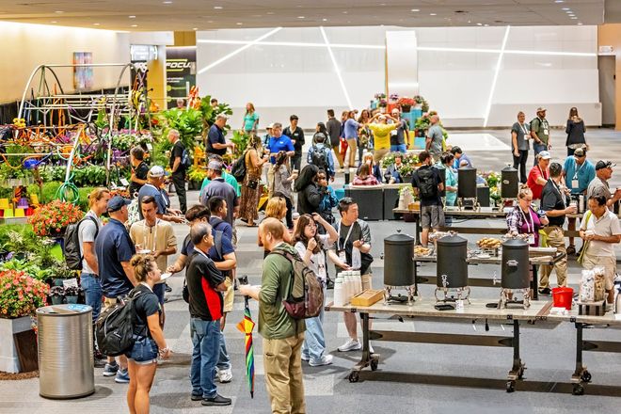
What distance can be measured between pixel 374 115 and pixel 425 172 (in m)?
10.8

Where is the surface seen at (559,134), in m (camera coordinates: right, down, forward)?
(8.89, -2.60, 37.44)

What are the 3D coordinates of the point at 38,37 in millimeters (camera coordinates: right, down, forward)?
(-6142, -3830, 23641)

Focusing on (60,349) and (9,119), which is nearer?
(60,349)

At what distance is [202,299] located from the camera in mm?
8047

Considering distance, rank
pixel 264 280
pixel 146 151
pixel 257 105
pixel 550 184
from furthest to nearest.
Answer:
pixel 257 105 > pixel 146 151 > pixel 550 184 > pixel 264 280

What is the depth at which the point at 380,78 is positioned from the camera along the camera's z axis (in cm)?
3994

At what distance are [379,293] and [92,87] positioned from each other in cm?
1991

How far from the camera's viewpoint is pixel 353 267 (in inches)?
383

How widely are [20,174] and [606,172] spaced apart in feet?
25.6

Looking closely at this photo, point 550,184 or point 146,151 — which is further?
point 146,151

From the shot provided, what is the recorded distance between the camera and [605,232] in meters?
10.2

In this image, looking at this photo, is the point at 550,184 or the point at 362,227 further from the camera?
the point at 550,184

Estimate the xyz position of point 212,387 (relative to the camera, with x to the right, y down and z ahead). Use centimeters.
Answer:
(-77, 142, 826)

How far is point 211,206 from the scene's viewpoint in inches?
365

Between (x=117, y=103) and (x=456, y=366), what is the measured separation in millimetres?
12002

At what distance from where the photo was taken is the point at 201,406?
8258 millimetres

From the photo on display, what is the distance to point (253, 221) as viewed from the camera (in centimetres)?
1753

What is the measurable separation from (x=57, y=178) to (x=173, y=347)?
7263mm

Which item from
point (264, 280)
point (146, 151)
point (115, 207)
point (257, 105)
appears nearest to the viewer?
point (264, 280)

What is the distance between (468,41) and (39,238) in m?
30.4

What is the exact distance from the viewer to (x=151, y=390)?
344 inches

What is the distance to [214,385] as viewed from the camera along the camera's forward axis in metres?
8.30
